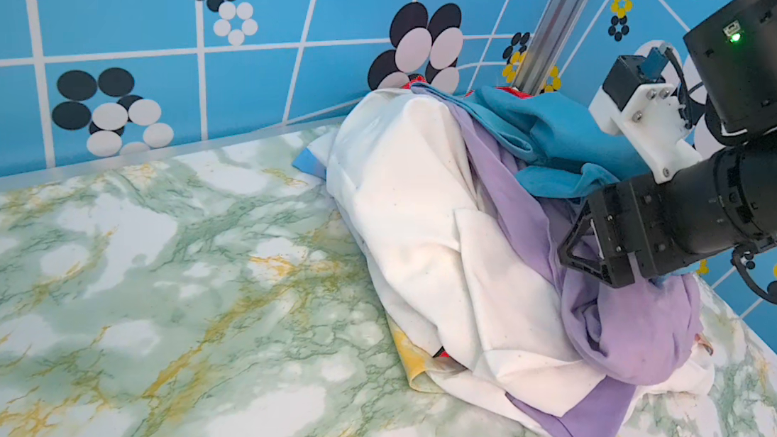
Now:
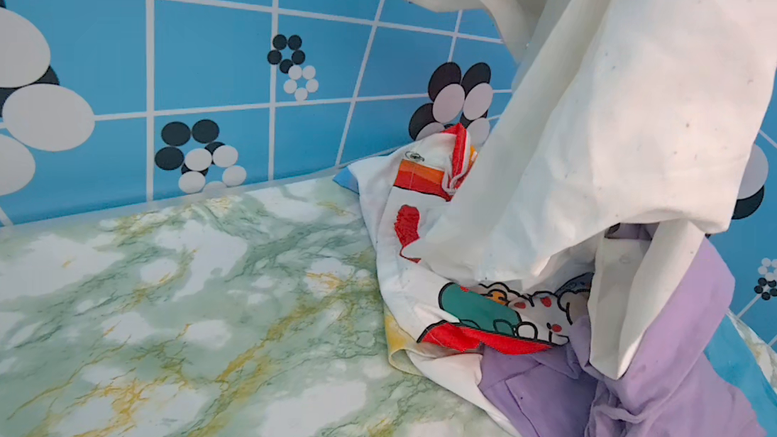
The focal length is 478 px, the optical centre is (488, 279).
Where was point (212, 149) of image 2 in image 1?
[127, 104]
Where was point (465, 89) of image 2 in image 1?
[433, 34]
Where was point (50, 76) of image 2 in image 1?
out of view
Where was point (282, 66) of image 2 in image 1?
[210, 2]
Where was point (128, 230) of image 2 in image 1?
[21, 209]
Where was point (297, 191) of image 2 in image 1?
[237, 156]
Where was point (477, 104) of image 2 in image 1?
[445, 52]
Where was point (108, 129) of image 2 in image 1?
out of view
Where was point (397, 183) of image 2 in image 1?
hidden
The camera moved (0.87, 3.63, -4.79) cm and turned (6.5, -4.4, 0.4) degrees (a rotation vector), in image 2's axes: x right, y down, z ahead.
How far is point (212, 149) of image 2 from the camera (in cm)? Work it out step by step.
Same point in image 1: (127, 104)
Lens distortion: small, but non-square pixels can throw off triangulation
Depth ≈ 48.6 cm
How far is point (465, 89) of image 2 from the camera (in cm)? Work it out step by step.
Same point in image 1: (433, 34)
Lens distortion: small, but non-square pixels can throw off triangulation
Depth ≈ 67.1 cm
